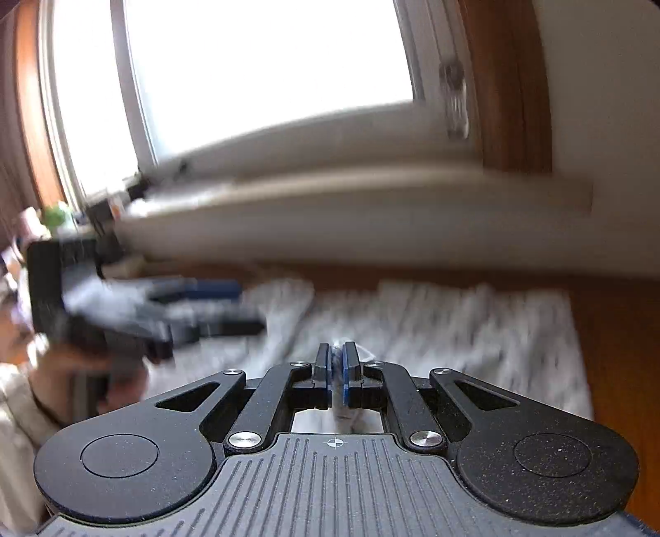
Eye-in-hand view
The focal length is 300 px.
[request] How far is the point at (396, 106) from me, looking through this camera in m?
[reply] Roughly 0.312 meters
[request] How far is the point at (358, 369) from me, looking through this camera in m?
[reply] Roughly 0.096 meters
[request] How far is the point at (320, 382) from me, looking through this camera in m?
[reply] Roughly 0.089 meters
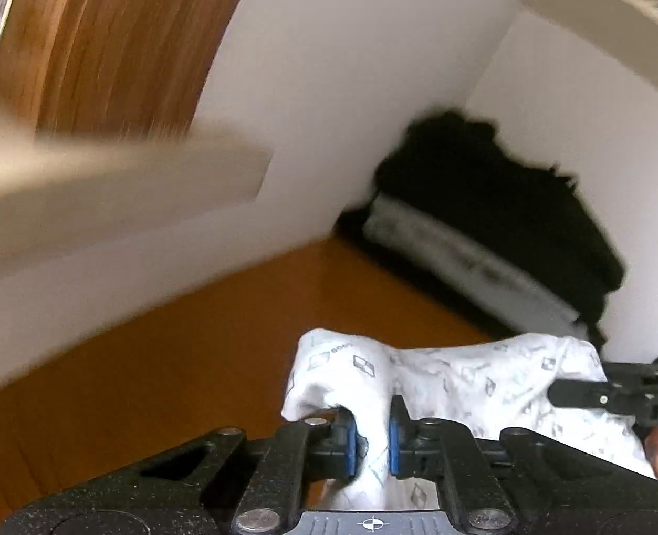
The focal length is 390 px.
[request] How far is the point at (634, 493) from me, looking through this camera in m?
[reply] Roughly 0.049 meters
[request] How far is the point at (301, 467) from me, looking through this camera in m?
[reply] Roughly 0.070 meters
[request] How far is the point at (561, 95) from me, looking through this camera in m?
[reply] Roughly 0.533 meters
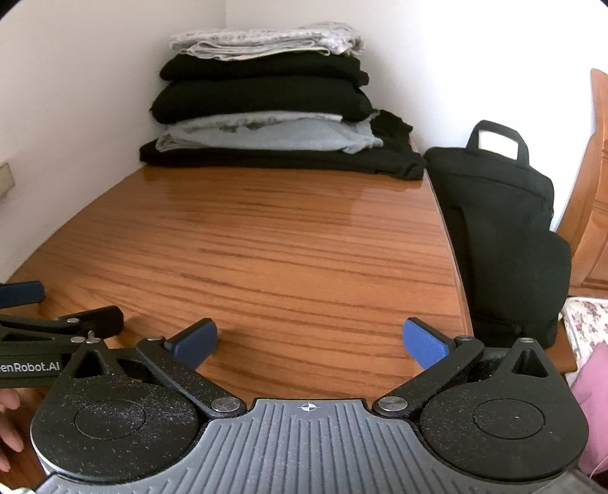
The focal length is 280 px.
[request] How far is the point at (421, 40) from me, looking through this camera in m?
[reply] Roughly 0.460 meters
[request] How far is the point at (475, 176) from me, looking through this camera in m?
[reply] Roughly 0.542 meters
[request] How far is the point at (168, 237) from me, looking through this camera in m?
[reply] Roughly 0.235 meters
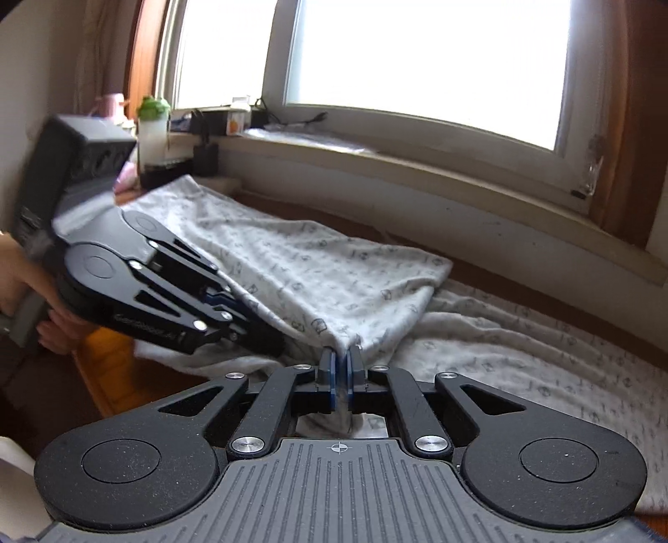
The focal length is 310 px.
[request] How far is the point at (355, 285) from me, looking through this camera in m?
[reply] Roughly 0.271 meters
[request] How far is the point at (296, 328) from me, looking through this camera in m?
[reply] Roughly 0.155 meters
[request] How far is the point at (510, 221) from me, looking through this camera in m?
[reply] Roughly 0.330 meters
